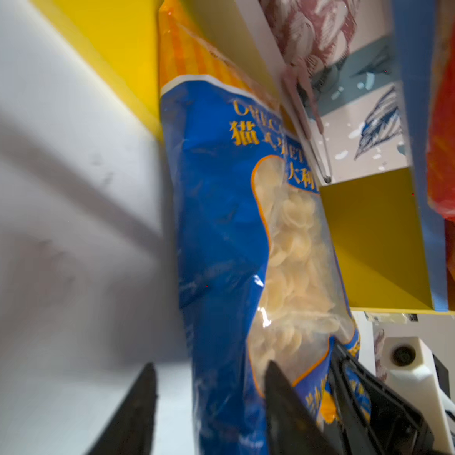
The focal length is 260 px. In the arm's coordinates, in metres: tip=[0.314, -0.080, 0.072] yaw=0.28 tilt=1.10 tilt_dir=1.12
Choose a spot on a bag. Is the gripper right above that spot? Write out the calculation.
Bag: pixel (255, 202)
Where the gripper would land: (114, 352)
Offset right in the picture ≈ 0.039 m
Offset up in the picture ≈ 0.072 m
Picture right, in the arm's axes = (cos(yaw), sin(yaw)) = (cos(0.28), sin(0.28)) = (0.961, 0.276)
Picture up, in the arm's axes = (-sin(yaw), cos(yaw)) = (-0.276, 0.961)
Move = offset right × picture right + offset up × picture up = 0.039 × (0.961, 0.276) + 0.072 × (-0.276, 0.961) = (0.018, 0.080) m
New position = tip + move = (0.314, -0.080) + (0.018, 0.080) = (0.332, 0.000) m
Distance to move = √(0.018² + 0.080²) = 0.082 m
Lined up (within 0.02 m)? 0.082 ≥ 0.02, so no
